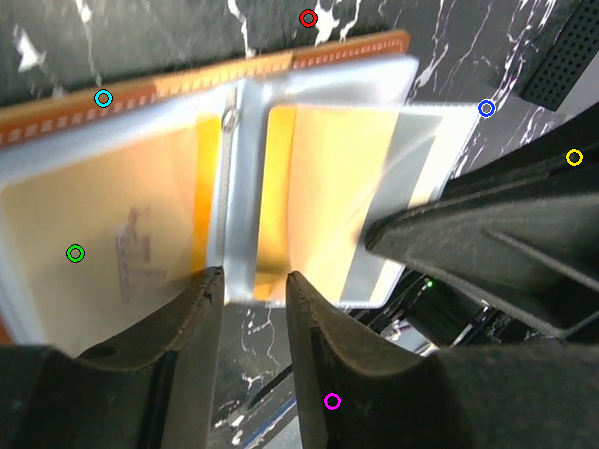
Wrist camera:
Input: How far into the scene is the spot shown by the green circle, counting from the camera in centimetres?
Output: 9.0cm
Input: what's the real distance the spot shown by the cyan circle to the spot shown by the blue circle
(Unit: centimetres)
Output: 25.3cm
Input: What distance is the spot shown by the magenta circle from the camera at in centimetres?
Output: 6.5cm
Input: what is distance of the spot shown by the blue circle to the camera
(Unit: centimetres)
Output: 27.1cm
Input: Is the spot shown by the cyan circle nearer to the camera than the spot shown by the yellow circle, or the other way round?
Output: the spot shown by the cyan circle
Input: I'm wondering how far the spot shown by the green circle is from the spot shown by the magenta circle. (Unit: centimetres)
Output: 6.6cm
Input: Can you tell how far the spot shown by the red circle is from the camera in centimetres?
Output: 11.6cm
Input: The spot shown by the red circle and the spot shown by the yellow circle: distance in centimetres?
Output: 9.3cm
